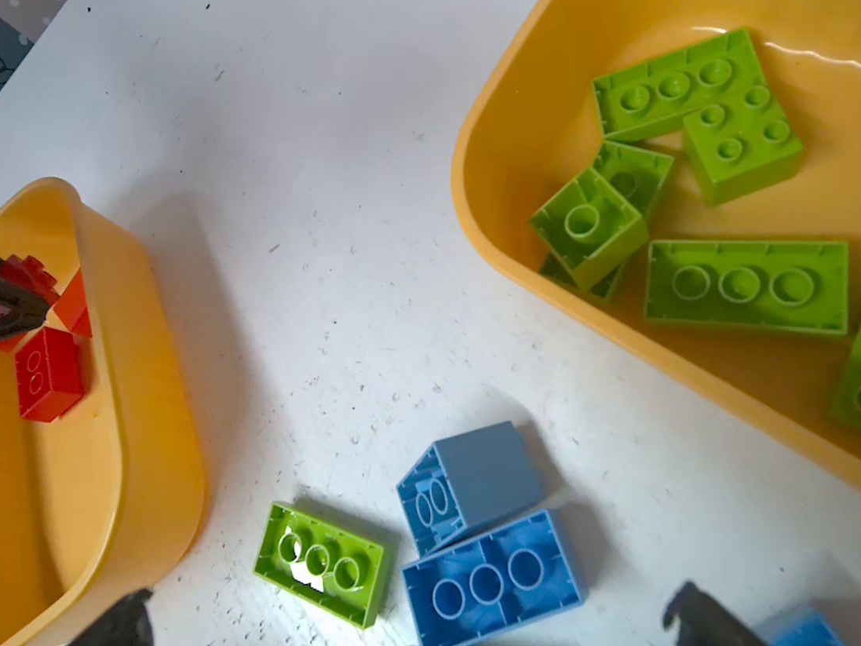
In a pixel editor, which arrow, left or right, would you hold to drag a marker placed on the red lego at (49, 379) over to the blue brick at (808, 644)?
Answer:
right
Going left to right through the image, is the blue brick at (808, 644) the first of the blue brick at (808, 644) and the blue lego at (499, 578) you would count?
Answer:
no
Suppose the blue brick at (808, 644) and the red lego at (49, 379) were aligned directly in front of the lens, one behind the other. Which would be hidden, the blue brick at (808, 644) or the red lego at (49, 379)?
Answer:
the red lego
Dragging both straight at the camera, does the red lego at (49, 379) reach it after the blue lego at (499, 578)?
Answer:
yes
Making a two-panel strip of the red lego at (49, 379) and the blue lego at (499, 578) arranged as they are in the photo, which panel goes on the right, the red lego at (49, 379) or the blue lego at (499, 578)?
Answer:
the blue lego
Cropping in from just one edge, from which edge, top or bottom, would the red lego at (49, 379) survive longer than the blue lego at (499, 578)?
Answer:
bottom
